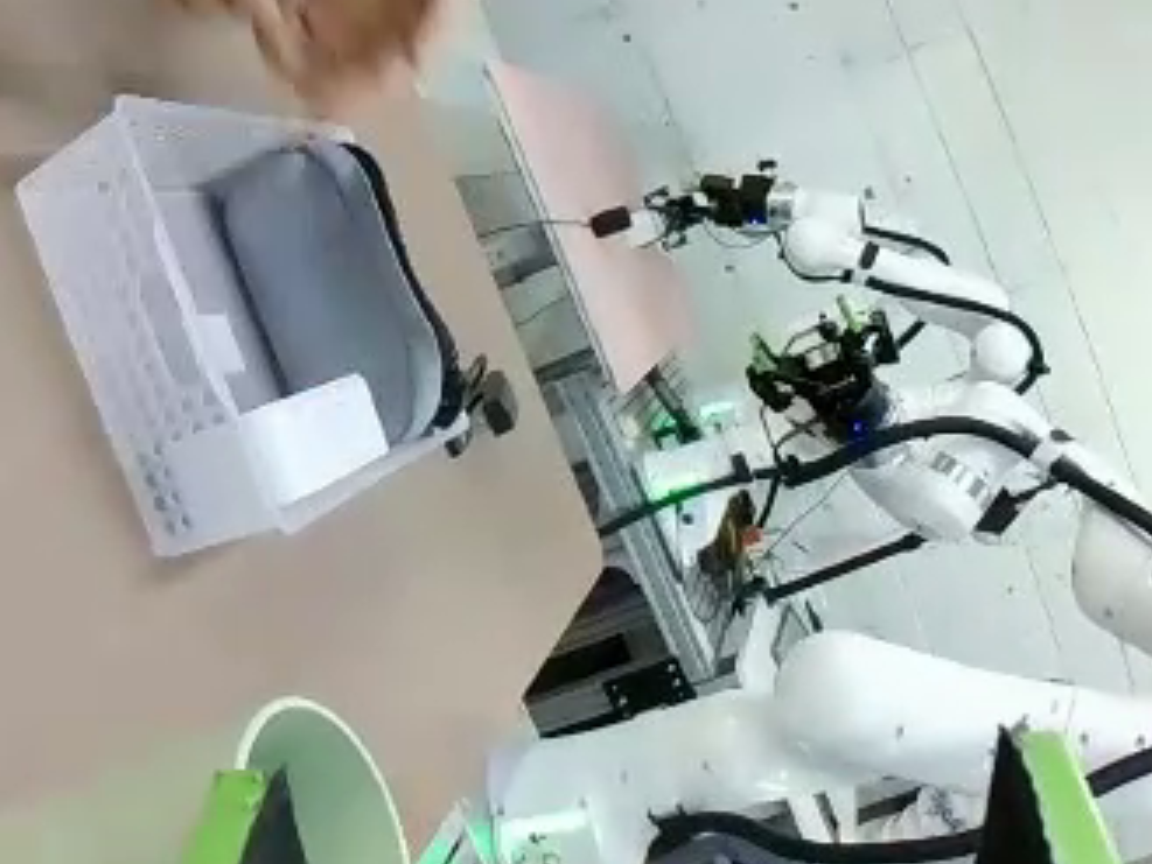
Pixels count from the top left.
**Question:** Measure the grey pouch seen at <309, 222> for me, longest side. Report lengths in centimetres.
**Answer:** 18.6 centimetres, roughly.

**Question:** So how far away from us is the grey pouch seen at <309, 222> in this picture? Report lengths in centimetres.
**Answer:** The grey pouch seen at <309, 222> sits about 73.0 centimetres away.

